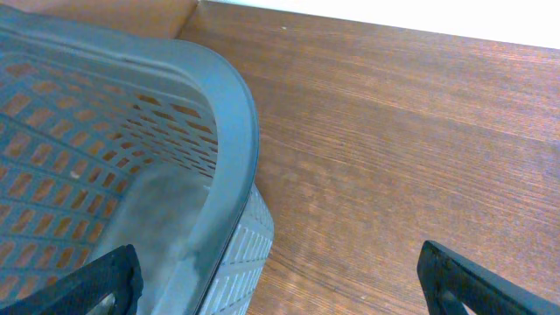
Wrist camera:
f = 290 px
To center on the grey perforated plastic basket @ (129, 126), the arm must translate left.
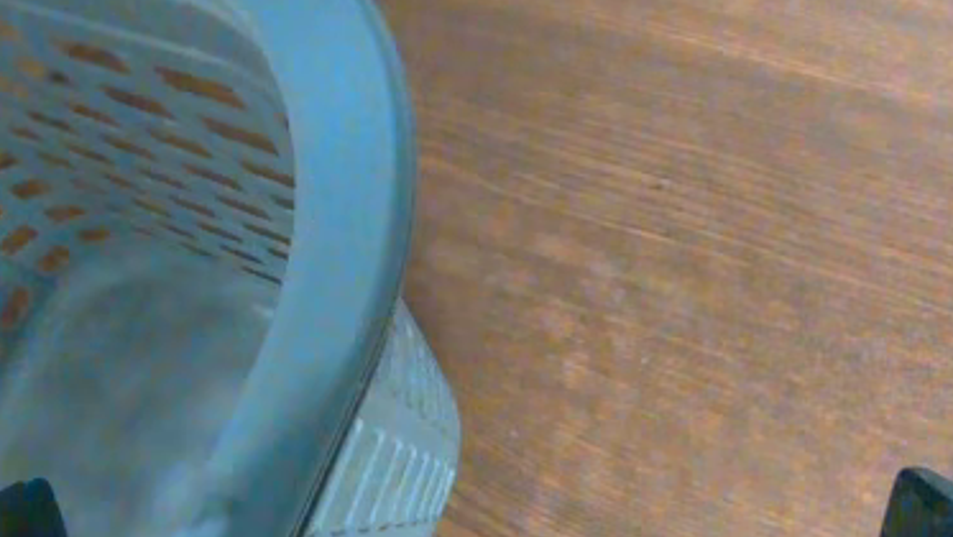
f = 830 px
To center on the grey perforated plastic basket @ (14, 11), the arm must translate left.
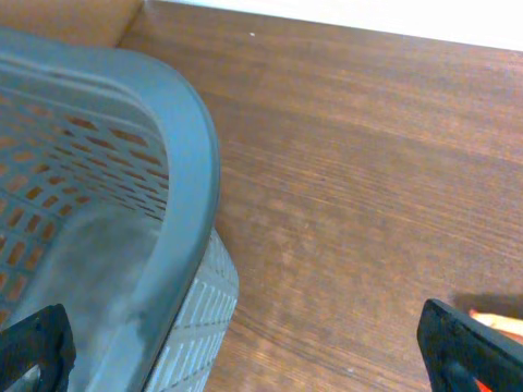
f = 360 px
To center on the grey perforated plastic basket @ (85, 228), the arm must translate left.
